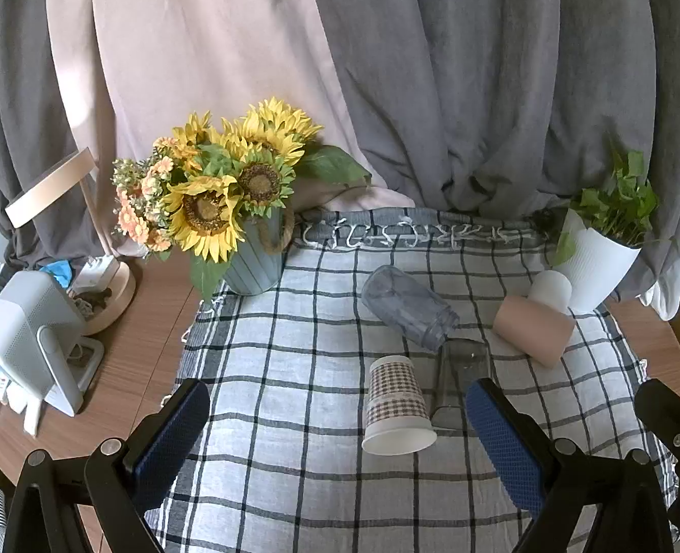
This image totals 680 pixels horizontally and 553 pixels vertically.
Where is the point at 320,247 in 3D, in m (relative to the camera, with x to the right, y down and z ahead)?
(-0.035, -0.051, 0.556)

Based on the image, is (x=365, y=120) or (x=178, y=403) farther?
(x=365, y=120)

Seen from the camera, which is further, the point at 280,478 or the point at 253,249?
the point at 253,249

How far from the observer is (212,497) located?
0.257m

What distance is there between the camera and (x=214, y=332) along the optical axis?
1.404 feet

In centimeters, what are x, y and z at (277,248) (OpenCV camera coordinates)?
(-8.8, -4.0, 43.5)

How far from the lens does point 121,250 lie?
1.925 ft

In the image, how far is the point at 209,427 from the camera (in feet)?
1.051

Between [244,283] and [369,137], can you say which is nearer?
[244,283]

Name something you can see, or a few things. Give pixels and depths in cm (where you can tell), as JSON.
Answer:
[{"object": "white cup", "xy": [551, 290], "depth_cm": 37.6}, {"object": "checked paper cup", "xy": [396, 407], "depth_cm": 27.3}, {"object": "pink cup", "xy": [535, 330], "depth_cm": 33.6}, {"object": "checked cloth", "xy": [321, 496], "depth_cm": 26.3}, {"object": "sunflower pot", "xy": [252, 261], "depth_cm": 42.9}, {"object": "dark clear glass", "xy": [461, 384]}]

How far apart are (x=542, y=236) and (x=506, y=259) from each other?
0.309 ft

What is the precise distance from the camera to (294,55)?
35.5 centimetres

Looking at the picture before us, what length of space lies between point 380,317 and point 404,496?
24.2 centimetres

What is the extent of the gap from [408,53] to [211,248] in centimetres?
34.9

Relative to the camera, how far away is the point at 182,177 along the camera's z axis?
11.22 inches

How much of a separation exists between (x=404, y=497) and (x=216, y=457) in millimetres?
212

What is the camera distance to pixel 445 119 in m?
0.418

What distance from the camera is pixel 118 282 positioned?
19.17 inches
